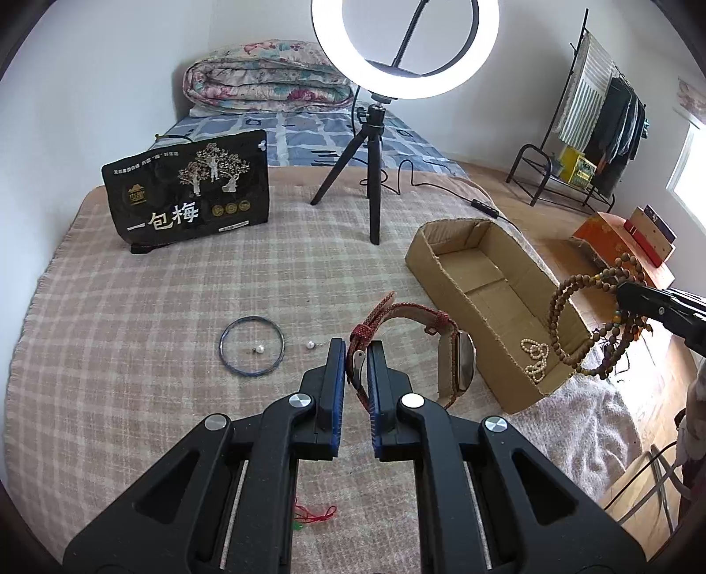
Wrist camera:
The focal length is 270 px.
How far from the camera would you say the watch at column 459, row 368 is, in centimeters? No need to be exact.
11 cm

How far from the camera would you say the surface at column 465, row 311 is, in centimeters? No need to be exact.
27 cm

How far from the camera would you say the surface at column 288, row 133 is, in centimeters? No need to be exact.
74 cm

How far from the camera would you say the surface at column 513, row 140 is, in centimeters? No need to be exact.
171 cm

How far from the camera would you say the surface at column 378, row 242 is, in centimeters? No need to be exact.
41 cm

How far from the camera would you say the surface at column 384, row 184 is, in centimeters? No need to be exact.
55 cm

